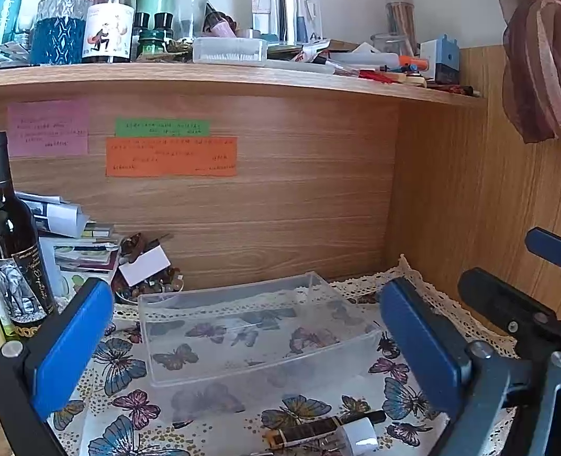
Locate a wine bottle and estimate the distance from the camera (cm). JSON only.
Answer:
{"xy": [11, 238], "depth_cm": 25.3}

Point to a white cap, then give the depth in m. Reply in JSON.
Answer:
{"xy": [359, 439], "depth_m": 0.250}

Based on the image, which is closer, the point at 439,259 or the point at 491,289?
the point at 491,289

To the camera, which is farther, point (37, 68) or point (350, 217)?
point (350, 217)

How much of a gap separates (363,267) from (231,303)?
1.020 ft

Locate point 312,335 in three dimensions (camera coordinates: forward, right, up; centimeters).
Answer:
(45.1, 4.9, -15.7)

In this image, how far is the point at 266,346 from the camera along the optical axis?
42.0 centimetres

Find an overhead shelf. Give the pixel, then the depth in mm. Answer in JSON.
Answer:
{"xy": [169, 75], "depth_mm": 236}

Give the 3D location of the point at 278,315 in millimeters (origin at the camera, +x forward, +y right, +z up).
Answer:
(492, -1, -137)

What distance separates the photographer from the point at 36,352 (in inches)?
2.37

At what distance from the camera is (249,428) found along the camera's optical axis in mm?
286

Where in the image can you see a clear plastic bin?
(247, 334)

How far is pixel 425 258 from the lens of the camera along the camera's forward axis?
0.54m

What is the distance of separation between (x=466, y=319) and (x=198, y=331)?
41.2 centimetres

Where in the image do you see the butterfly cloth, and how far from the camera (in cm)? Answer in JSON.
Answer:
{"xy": [126, 448], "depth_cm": 23.2}

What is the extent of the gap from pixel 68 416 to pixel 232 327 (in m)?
0.26

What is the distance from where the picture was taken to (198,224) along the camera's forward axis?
1.691 ft

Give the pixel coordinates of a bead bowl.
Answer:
(147,285)

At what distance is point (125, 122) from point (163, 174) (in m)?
0.10

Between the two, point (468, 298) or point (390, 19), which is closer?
point (468, 298)

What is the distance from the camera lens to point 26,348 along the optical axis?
6.0 centimetres

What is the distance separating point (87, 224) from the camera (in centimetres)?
42.9

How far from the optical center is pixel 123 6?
22.6 centimetres
